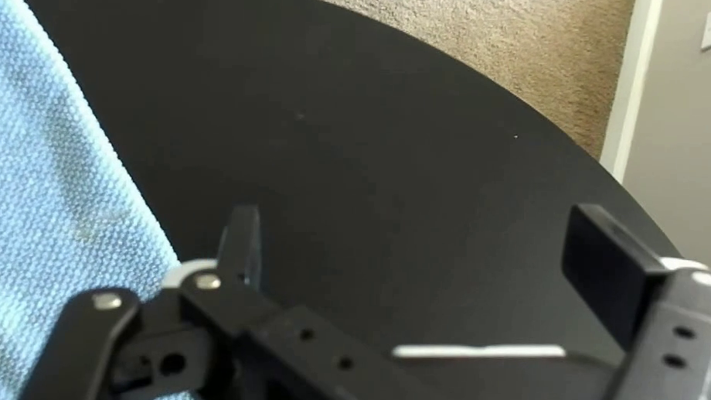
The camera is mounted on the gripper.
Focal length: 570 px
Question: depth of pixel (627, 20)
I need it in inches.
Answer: I'd estimate 53.8 inches.

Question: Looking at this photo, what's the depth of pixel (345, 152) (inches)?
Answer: The depth is 16.2 inches.

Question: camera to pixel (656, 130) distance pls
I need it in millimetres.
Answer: Close to 1204 millimetres.

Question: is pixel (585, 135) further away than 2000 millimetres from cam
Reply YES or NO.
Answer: NO

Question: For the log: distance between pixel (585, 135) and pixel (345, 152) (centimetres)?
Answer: Around 105.3 centimetres.

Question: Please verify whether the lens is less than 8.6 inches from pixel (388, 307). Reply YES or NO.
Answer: NO

